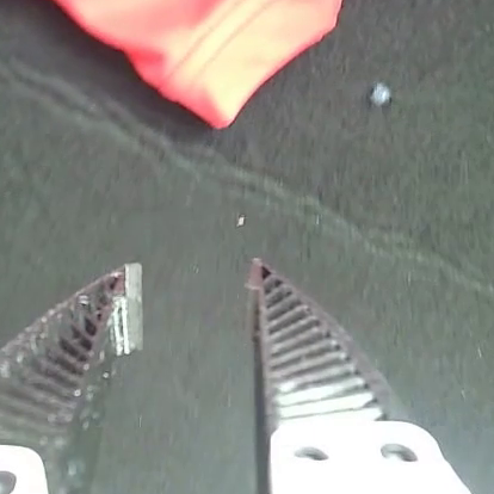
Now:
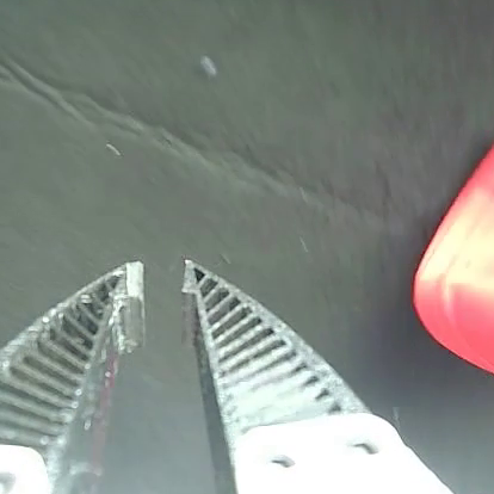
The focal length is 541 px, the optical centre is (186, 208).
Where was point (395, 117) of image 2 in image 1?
out of view
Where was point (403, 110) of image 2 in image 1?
out of view
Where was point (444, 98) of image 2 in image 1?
out of view
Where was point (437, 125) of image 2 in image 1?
out of view
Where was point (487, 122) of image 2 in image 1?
out of view
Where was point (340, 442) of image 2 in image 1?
on the gripper
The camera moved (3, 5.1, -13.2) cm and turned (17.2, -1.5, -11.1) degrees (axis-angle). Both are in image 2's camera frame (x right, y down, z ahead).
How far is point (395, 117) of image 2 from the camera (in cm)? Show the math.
In image 1: out of view, so can't triangulate
Depth ~ 31.2 cm
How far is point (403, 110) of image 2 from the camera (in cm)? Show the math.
In image 1: out of view, so can't triangulate
Depth ~ 31.0 cm
